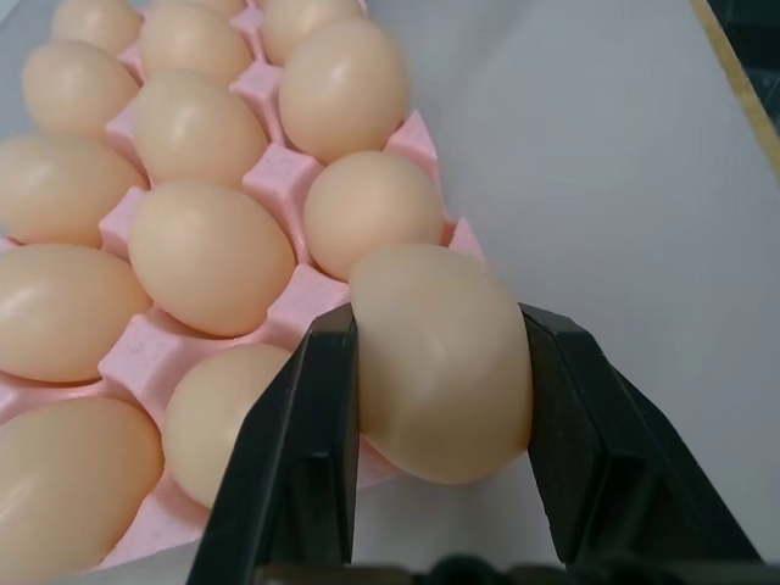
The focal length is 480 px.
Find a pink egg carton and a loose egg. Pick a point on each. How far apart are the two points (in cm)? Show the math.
Pink egg carton: pixel (306, 294), depth: about 11.7 cm
Loose egg: pixel (439, 358), depth: about 8.0 cm
Difference across the image: about 3.0 cm
Depth difference = 11.7 - 8.0 = 3.7 cm
Straight-line distance = sqrt(difference across the image^2 + depth difference^2) = sqrt(3.0^2 + 3.7^2) = 4.8 cm
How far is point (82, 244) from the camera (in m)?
0.141
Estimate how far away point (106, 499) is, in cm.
10.2
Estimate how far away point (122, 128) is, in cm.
15.9
